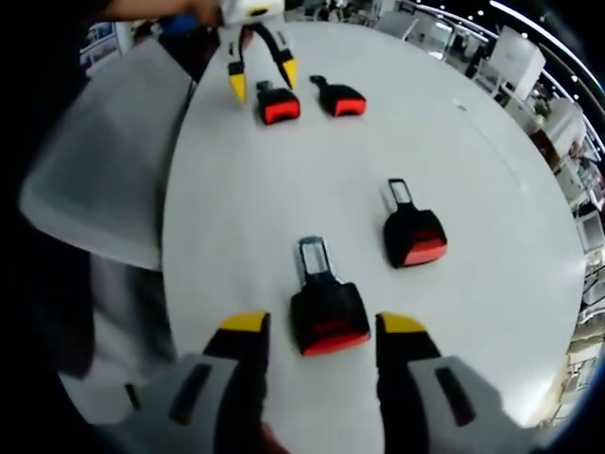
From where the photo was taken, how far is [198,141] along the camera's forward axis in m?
0.22

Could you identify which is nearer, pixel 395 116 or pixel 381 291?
pixel 381 291

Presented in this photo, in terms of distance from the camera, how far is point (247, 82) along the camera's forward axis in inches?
11.57

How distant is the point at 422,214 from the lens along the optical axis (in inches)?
5.94

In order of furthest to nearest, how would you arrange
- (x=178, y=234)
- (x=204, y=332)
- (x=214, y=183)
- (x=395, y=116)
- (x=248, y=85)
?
1. (x=248, y=85)
2. (x=395, y=116)
3. (x=214, y=183)
4. (x=178, y=234)
5. (x=204, y=332)

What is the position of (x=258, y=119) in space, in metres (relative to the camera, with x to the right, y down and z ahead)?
(-0.070, -0.148, 0.236)

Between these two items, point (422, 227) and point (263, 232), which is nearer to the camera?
point (422, 227)

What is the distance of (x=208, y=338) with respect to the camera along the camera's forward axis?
132 millimetres

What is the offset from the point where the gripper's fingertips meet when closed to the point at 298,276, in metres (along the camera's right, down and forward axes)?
(-0.013, -0.024, 0.029)

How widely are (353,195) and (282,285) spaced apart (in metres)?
0.11

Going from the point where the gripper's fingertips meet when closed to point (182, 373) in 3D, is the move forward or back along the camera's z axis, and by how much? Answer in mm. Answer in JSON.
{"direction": "back", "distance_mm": 78}

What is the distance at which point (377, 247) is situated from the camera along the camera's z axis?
16.6 cm

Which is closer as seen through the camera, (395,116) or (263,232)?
(263,232)

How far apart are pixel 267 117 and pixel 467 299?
0.30 m

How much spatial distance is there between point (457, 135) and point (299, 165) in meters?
0.30

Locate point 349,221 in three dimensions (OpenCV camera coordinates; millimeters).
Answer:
(35, -7, 176)

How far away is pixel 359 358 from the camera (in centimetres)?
12.8

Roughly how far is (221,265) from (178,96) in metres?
0.36

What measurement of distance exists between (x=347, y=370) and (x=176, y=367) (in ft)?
0.41

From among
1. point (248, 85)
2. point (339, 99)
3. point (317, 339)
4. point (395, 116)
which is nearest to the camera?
point (317, 339)

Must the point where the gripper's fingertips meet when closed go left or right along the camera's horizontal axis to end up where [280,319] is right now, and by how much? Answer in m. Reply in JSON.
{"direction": "left", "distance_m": 0.027}

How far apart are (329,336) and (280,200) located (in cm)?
12.4

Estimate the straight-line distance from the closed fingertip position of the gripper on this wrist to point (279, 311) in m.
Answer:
0.03

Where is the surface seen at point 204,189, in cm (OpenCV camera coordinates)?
(-11.1, -4.1, 18.7)

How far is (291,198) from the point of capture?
0.18 meters

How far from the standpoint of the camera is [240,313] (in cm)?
14.1

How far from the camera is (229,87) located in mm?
288
